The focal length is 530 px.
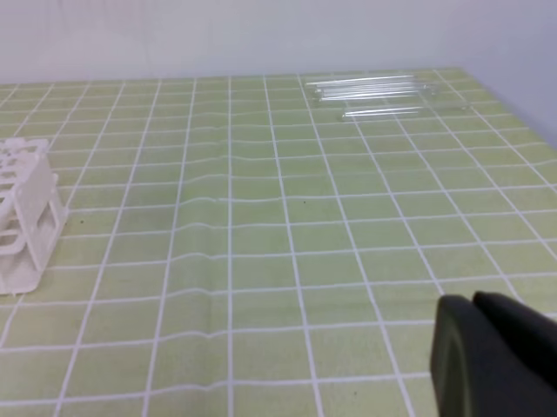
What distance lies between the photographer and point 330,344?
0.319 meters

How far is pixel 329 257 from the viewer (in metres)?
0.389

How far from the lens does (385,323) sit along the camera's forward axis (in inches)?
13.10

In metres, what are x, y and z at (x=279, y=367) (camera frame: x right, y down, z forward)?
(0.006, 0.083, 0.305)

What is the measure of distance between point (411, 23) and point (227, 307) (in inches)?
20.92

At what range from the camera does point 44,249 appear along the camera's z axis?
0.384 meters

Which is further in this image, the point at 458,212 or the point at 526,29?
the point at 526,29

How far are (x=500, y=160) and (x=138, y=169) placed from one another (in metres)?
0.349

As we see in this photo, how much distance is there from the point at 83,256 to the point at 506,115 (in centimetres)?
48.4

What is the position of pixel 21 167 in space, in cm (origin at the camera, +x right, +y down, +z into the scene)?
(-17.3, -3.9, 37.3)

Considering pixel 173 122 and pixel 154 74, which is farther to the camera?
pixel 154 74

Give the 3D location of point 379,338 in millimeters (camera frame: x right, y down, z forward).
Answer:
(67, 70, 323)

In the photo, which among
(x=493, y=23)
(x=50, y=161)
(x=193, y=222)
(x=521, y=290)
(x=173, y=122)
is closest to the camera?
(x=521, y=290)

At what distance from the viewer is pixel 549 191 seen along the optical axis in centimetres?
46.6

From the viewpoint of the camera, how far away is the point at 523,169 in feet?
1.637

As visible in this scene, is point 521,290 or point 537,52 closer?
point 521,290

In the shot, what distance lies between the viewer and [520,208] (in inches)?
17.45

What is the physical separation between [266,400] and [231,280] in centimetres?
10.3

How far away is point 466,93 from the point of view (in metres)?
0.663

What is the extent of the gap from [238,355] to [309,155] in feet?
0.876

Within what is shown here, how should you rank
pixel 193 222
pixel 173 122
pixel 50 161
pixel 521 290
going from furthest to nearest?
pixel 173 122 → pixel 50 161 → pixel 193 222 → pixel 521 290

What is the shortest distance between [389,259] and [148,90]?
43.0cm

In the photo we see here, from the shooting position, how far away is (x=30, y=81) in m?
0.725
